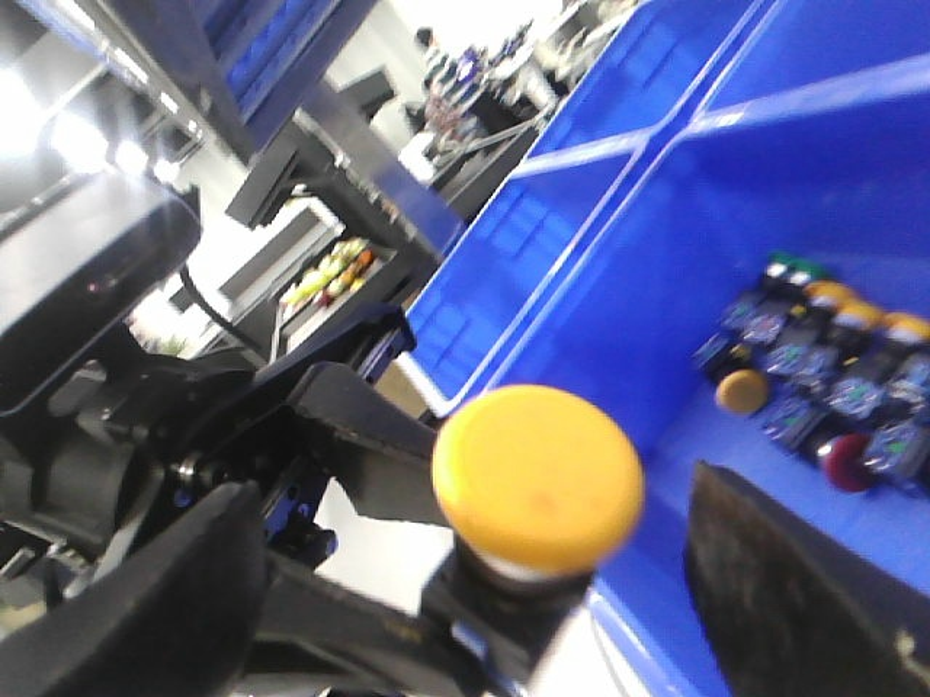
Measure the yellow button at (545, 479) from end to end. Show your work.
Real size ≈ 3.8 cm
Opposite edges: (436, 443), (640, 511)
Size in the image = sqrt((640 - 436)^2 + (511 - 443)^2) = 215 px
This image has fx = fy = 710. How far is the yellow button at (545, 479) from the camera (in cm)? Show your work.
Distance = focal length * real size / size in the image = 710 * 3.8 / 215 = 12.5 cm
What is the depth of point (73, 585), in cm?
19.5
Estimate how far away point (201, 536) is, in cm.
9.3
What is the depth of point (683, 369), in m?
0.629
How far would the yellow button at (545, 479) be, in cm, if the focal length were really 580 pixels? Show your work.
Distance = focal length * real size / size in the image = 580 * 3.8 / 215 = 10.3 cm
